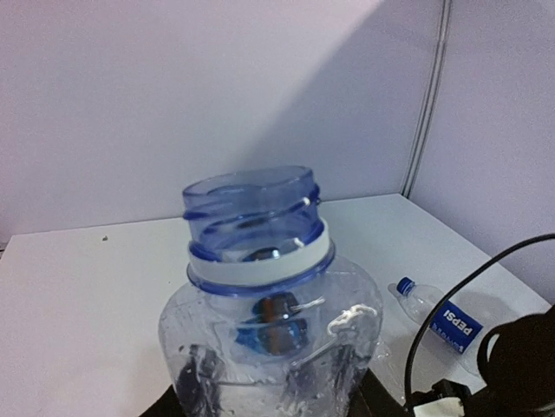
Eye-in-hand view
1. What's the z-distance of the blue label at pixel 451,321 from the camera?
About 371 millimetres
2. Could you estimate how far the blue cap at pixel 405,284 is from the camera?
About 469 millimetres
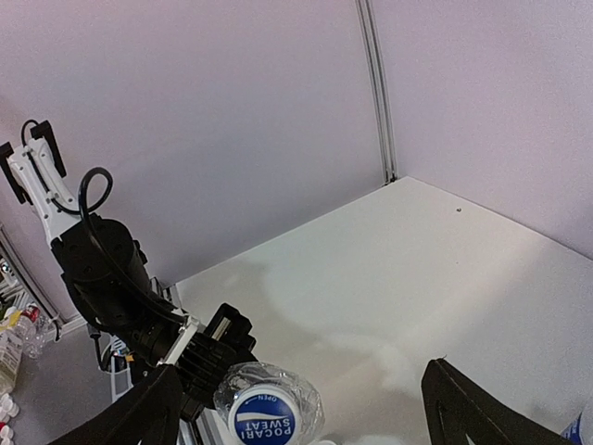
3. What's the z-distance of the printed cap at pixel 263,414 from the camera?
About 106 millimetres
4. Could you estimate how far the surface at 64,390 is from the camera?
About 444 millimetres
